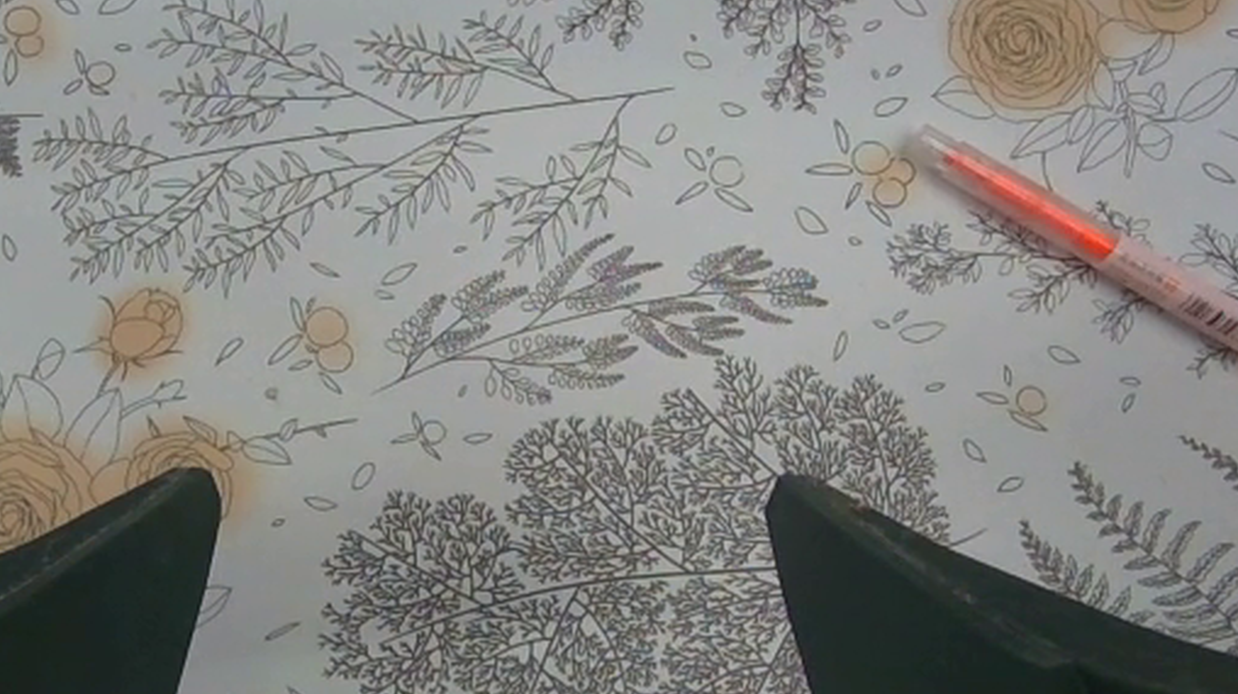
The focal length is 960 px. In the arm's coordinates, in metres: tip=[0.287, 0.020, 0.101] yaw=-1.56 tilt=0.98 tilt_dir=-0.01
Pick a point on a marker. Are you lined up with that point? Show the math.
Marker: at (1032, 205)
Where the gripper would land, going straight down: (484, 488)
Offset right in the picture ≈ 0.133 m
Offset up in the picture ≈ 0.070 m
Picture right, in the arm's axes = (cos(yaw), sin(yaw)) = (cos(-1.56), sin(-1.56)) = (0.011, -1.000)
Picture up, in the arm's axes = (-sin(yaw), cos(yaw)) = (1.000, 0.011)
Move = offset right × picture right + offset up × picture up = 0.133 × (0.011, -1.000) + 0.070 × (1.000, 0.011) = (0.071, -0.132) m
Goal = tip + move = (0.287, 0.020) + (0.071, -0.132) = (0.358, -0.112) m
Length of the move = √(0.071² + (-0.132)²) = 0.150 m
Lined up (within 0.02 m)? 0.150 ≥ 0.02, so no
